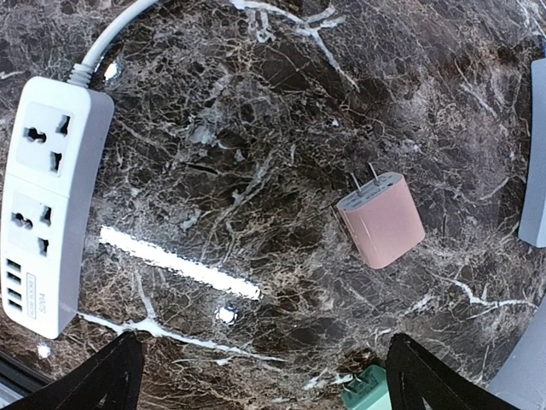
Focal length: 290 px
The left/right gap between the gripper fingers and the white plastic power strip located at 52,205 measures 114 mm left.
The up/down move of the end effector in its own frame that lines it up with the white plastic power strip located at 52,205 is 32 mm up.
The fingertips would draw level with the white plastic power strip located at 52,205 after a forward move of 52 mm.
